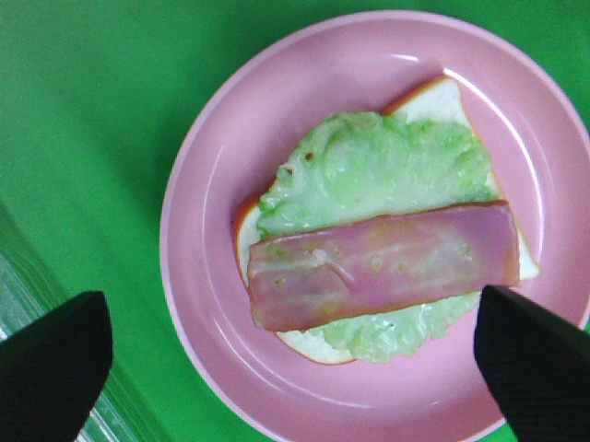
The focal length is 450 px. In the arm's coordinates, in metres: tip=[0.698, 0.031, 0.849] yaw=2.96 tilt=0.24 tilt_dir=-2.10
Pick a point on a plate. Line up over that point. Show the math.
Plate: pixel (355, 62)
Spot straight below the gripper: (273, 244)
Error right in the image ≈ 0.038 m
Error up in the image ≈ 0.084 m
Image right, in the arm's axes = (cos(yaw), sin(yaw)) = (cos(2.96), sin(2.96)) = (-0.984, 0.181)
Image up, in the arm's axes = (-sin(yaw), cos(yaw)) = (-0.181, -0.984)
Move = error right × image right + error up × image up = 0.038 × (-0.984, 0.181) + 0.084 × (-0.181, -0.984) = (-0.053, -0.076) m
Goal = tip + move = (0.698, 0.031) + (-0.053, -0.076) = (0.645, -0.045) m
Length of the move = √((-0.053)² + (-0.076)²) = 0.093 m
Lined up already (within 0.02 m)? 0.093 ≥ 0.02, so no
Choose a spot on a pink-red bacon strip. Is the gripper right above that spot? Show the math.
Pink-red bacon strip: pixel (388, 262)
Spot straight below the gripper: (273, 244)
Error right in the image ≈ 0.052 m
Error up in the image ≈ -0.007 m
Image right, in the arm's axes = (cos(yaw), sin(yaw)) = (cos(2.96), sin(2.96)) = (-0.984, 0.181)
Image up, in the arm's axes = (-sin(yaw), cos(yaw)) = (-0.181, -0.984)
Move = error right × image right + error up × image up = 0.052 × (-0.984, 0.181) + (-0.007) × (-0.181, -0.984) = (-0.050, 0.016) m
Goal = tip + move = (0.698, 0.031) + (-0.050, 0.016) = (0.648, 0.047) m
Length of the move = √((-0.050)² + 0.016²) = 0.052 m
Lined up (within 0.02 m)? 0.052 ≥ 0.02, so no
